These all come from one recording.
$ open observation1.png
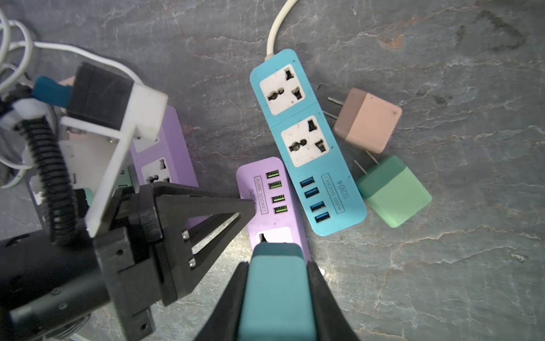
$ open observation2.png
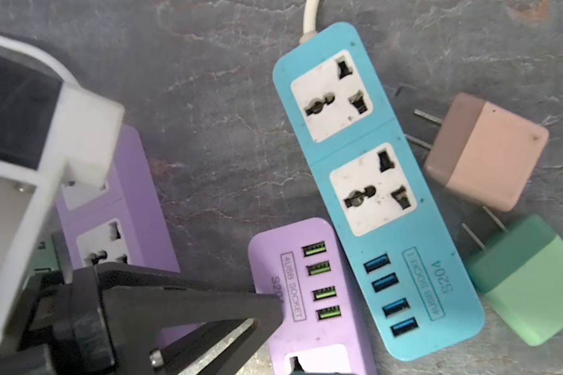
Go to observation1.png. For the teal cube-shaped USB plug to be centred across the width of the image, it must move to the left.
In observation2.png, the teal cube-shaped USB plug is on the right.
